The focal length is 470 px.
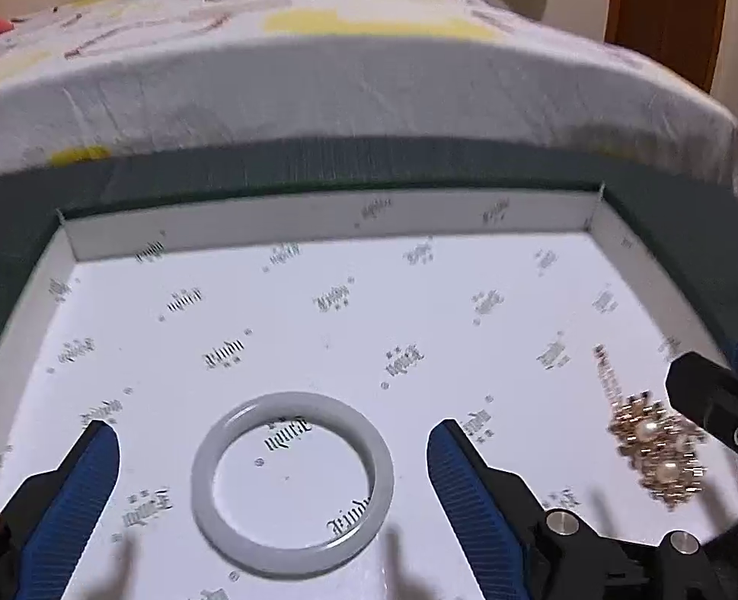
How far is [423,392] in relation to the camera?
0.617ft

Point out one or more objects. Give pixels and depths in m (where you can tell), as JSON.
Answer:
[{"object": "bed", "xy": [275, 66], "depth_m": 0.389}, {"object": "white-lined tray", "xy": [321, 245], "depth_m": 0.253}, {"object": "pale jade bangle", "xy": [292, 486]}]

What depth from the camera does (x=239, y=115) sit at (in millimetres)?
403

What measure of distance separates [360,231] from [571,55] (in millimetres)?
358

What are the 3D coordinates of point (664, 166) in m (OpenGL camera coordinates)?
(0.370, 0.158, -0.476)

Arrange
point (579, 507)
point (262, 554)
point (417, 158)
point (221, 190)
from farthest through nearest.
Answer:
1. point (417, 158)
2. point (221, 190)
3. point (579, 507)
4. point (262, 554)

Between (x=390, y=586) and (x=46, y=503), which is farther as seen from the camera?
(x=390, y=586)

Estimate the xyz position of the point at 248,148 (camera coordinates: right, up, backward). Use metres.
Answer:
(-0.102, 0.134, -0.387)

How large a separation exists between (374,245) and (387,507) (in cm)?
14.8

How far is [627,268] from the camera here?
250 mm

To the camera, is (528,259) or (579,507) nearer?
(579,507)

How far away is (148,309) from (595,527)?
219 millimetres

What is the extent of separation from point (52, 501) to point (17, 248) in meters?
0.26

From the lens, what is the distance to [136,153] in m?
0.39

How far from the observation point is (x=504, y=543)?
0.246 ft

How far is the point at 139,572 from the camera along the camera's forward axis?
120mm

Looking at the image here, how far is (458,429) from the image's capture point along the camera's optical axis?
110 mm

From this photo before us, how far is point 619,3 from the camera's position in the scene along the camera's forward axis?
5.186 feet
